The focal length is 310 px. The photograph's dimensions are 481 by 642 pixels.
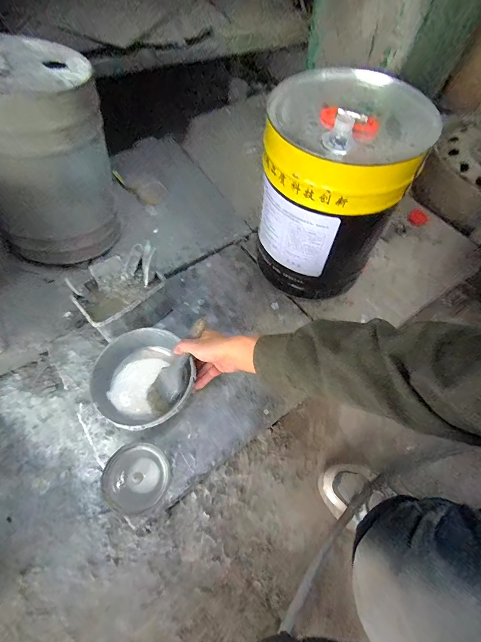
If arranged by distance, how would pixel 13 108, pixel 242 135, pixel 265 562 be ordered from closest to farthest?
pixel 13 108
pixel 265 562
pixel 242 135

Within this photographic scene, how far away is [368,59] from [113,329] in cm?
83.8

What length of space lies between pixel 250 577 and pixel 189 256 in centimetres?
65.7

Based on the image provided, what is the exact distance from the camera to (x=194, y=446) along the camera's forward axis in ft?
1.76

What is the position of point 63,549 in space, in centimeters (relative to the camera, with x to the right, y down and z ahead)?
(-29.1, 37.6, 51.0)

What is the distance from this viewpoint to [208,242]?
79.1cm

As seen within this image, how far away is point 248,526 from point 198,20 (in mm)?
1437

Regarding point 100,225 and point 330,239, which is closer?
point 330,239

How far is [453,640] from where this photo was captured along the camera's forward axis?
0.16 meters

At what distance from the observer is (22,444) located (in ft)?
1.92

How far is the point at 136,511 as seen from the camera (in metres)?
0.48

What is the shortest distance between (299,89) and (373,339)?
1.371 feet

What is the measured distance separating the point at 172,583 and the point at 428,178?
3.349 feet

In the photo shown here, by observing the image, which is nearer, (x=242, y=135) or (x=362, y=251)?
(x=362, y=251)

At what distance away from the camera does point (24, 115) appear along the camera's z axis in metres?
0.47

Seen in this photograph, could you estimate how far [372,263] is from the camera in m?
0.76

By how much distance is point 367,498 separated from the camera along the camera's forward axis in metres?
0.52

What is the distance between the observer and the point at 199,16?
101.6 cm

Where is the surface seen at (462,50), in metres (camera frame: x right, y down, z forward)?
(0.553, -0.673, 0.773)

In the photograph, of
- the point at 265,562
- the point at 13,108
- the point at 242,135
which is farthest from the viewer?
the point at 242,135

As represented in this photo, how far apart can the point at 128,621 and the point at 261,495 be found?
0.886ft

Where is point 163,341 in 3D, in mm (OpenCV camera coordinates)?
(-142, 37, 568)

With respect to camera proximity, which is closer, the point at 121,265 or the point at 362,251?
the point at 121,265
